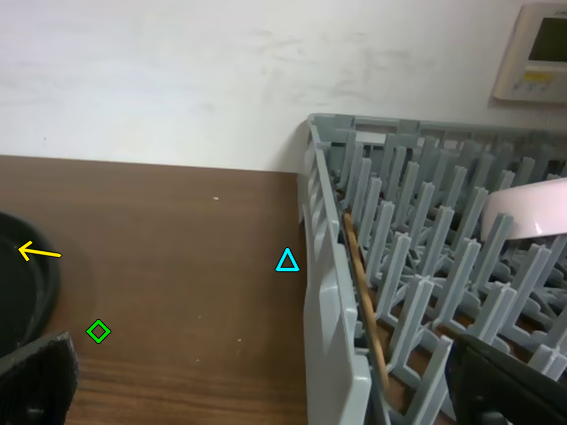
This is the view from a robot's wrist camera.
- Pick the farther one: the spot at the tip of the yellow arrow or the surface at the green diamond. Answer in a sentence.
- Between the surface at the green diamond and the spot at the tip of the yellow arrow, the one that lies farther from the camera is the spot at the tip of the yellow arrow.
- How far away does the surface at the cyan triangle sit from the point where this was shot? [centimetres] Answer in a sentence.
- From the lens, the surface at the cyan triangle is about 42.5 cm away.
